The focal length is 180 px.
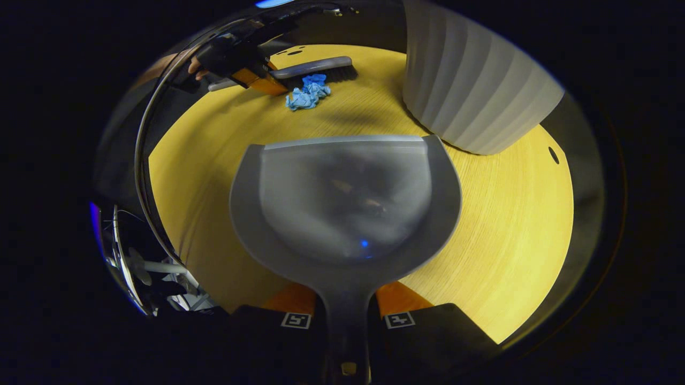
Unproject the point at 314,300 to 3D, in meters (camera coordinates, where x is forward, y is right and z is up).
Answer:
(0.087, -0.018, -0.073)

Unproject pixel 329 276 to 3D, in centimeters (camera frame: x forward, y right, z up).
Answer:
(11.7, -1.0, -6.9)

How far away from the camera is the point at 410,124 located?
190 mm

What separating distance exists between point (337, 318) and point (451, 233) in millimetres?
100

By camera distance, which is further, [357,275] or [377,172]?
[377,172]

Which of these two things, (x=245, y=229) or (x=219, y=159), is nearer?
(x=245, y=229)

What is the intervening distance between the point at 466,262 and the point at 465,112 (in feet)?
0.56

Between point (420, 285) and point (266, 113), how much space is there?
0.34 meters

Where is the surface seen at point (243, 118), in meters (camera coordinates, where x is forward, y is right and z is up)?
(0.238, -0.179, 0.159)

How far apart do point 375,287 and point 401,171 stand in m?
0.12

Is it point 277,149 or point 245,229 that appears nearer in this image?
point 245,229

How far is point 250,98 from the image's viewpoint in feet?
0.86

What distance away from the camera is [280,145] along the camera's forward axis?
17.8 centimetres

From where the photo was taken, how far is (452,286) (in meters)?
0.12

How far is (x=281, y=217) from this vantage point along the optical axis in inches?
6.25

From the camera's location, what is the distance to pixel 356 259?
140 mm

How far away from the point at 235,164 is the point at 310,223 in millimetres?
154

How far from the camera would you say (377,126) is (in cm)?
19.4

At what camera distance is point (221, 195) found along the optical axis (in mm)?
190

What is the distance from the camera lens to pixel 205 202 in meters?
0.19

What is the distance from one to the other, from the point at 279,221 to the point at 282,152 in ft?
0.28
